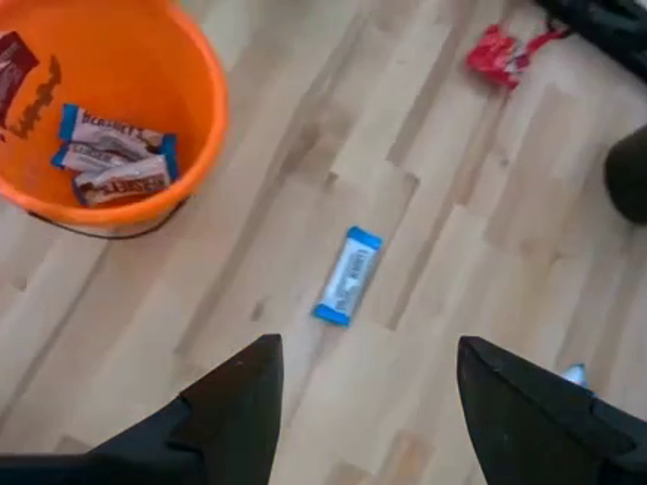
Suppose a pointer is wrongly resting on the blue-and-white bar instead of the orange pail. To fix it, should it slide right or left in the picture?
left
If the orange pail were moved slightly leftward in the frame, would it get farther from the blue-and-white bar in the image?
yes
